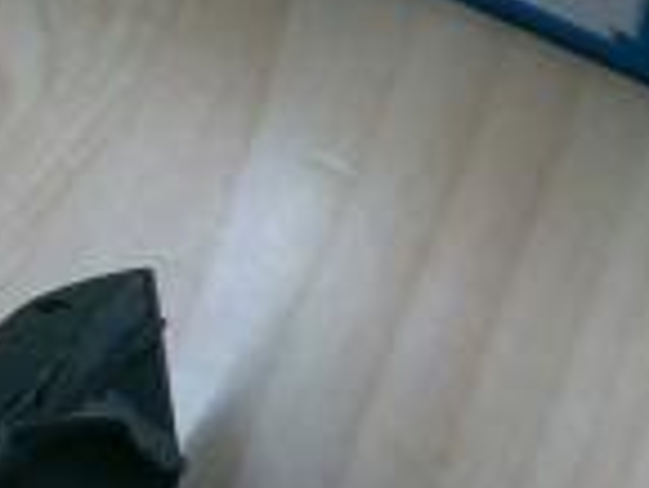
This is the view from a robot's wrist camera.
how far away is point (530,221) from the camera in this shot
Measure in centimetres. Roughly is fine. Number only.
11
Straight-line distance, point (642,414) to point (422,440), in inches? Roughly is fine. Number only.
1
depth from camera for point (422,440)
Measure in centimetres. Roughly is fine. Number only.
10
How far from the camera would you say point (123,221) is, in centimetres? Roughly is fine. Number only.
12
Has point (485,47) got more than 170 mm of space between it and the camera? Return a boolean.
False
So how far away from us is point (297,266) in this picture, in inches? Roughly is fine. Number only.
4
